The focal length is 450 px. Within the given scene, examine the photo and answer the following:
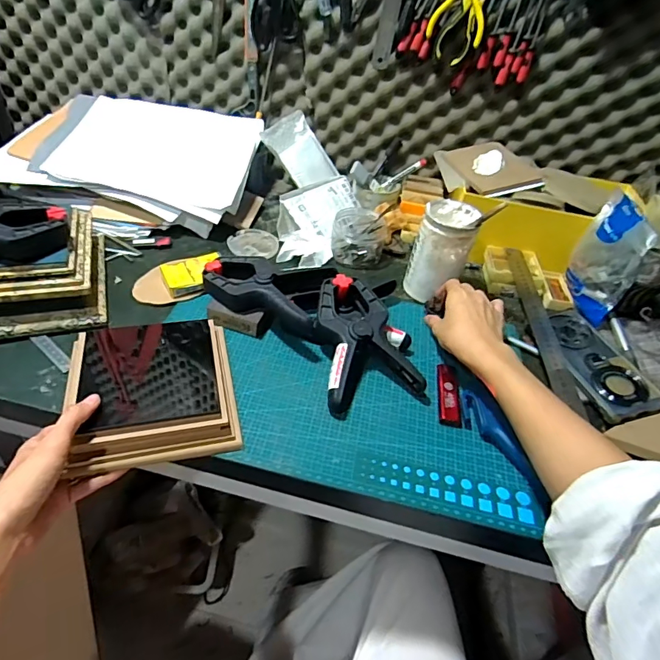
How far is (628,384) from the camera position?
21.72 inches

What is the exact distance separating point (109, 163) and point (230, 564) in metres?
0.901

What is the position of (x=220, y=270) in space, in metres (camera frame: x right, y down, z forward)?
(-0.141, -0.076, 0.571)

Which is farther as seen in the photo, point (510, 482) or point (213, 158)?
point (213, 158)

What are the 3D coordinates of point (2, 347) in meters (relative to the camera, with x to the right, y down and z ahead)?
(-0.376, 0.019, 0.502)

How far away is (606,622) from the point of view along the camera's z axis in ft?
1.059

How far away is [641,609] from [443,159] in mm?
637

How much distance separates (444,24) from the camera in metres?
0.650

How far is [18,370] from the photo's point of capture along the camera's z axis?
1.583ft

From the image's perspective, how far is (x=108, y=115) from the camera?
0.737m

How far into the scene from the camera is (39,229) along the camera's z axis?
19.00 inches

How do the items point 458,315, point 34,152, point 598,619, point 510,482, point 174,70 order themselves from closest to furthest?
1. point 598,619
2. point 510,482
3. point 458,315
4. point 34,152
5. point 174,70

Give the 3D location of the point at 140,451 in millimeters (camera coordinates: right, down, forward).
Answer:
(-179, 113, 426)

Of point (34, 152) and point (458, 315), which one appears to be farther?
point (34, 152)

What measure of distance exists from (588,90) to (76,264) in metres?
0.754

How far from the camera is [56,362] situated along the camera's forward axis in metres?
0.495

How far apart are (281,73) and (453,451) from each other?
65.3 cm

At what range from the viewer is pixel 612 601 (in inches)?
12.45

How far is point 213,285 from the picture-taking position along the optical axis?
1.810ft

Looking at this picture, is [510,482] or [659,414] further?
[659,414]

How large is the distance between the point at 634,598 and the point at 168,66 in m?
0.924

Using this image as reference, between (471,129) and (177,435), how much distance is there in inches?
26.22

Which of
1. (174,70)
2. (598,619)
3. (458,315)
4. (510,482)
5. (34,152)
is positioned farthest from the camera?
(174,70)
